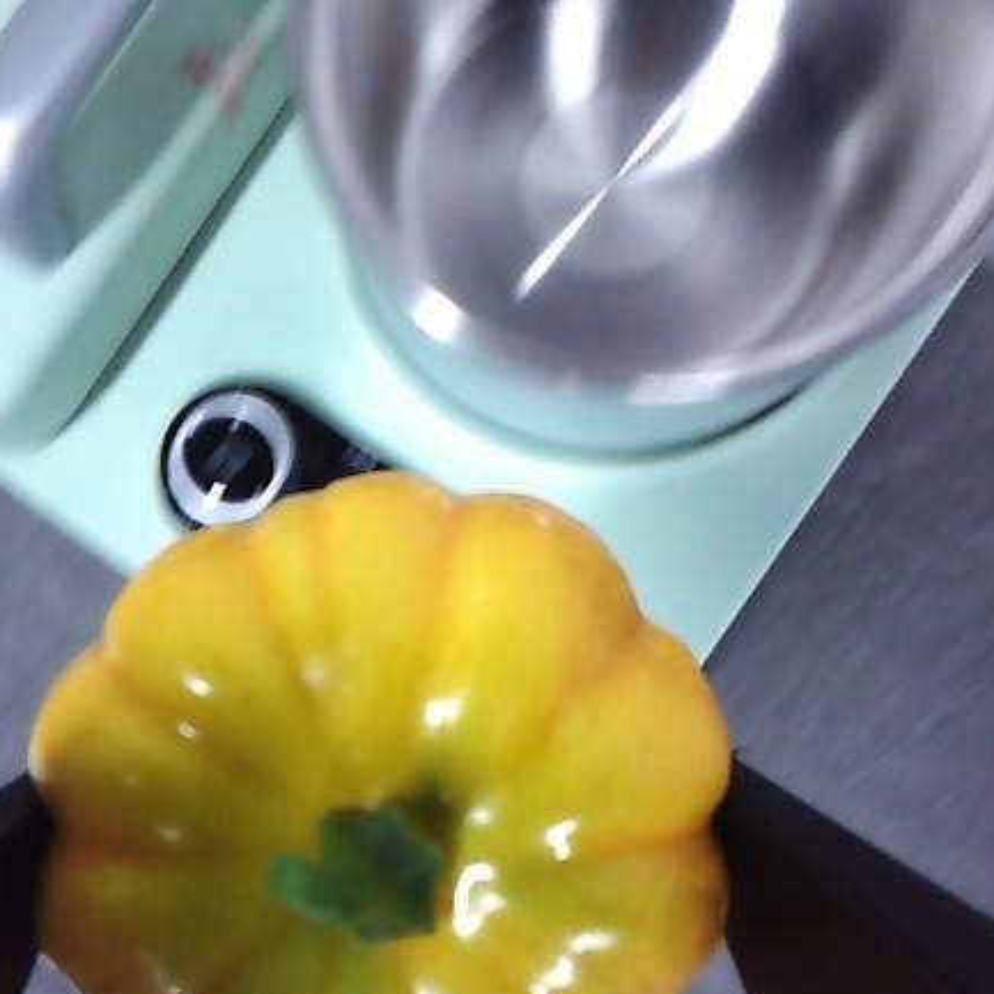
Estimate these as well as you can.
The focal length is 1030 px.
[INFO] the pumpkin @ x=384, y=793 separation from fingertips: 20 millimetres.
